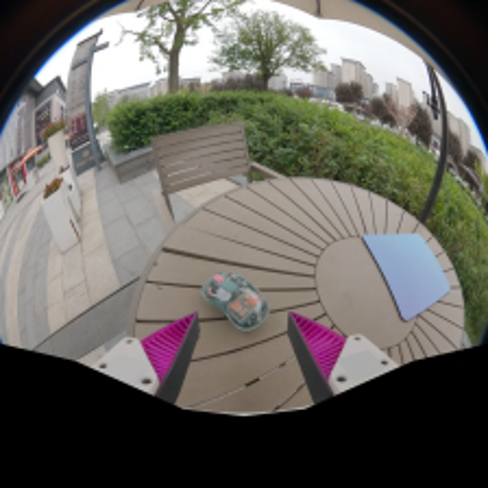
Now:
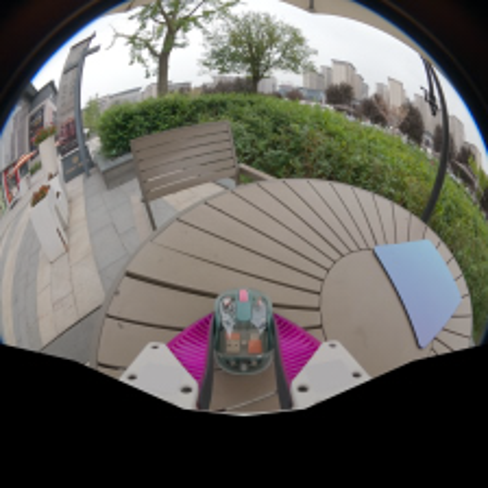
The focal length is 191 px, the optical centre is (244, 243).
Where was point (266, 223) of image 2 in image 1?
[276, 213]
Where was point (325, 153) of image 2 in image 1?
[332, 153]
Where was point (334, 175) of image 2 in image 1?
[340, 174]
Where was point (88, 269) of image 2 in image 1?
[101, 258]
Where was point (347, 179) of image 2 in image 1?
[353, 179]
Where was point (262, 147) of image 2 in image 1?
[272, 145]
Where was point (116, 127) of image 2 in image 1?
[129, 123]
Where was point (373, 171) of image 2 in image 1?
[378, 171]
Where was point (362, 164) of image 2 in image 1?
[367, 164]
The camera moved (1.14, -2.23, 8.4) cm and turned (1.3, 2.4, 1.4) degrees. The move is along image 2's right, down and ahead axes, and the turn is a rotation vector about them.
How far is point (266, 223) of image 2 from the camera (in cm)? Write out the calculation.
Same point in image 1: (276, 213)
Lens distortion: small
With the camera's turn undone = (276, 213) rotated by (-1.3, -2.4, -1.4) degrees = (267, 217)
Parallax in y = 217 − 223 = -6 px, too small to triangulate
Estimated depth ≈ 33.7 cm
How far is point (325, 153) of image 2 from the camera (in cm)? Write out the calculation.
Same point in image 1: (332, 153)
Lens distortion: too large to triangulate
Estimated depth ≈ 156.5 cm
